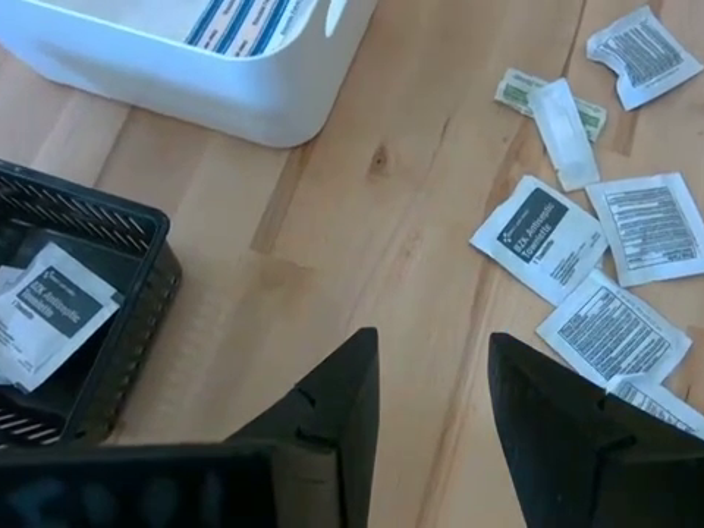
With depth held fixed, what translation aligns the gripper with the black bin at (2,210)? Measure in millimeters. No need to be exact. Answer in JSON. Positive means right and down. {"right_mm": -209, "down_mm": -2}
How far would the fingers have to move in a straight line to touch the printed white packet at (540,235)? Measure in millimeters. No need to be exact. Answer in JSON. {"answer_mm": 148}
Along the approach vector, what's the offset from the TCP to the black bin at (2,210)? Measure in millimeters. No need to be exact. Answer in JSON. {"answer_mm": 135}
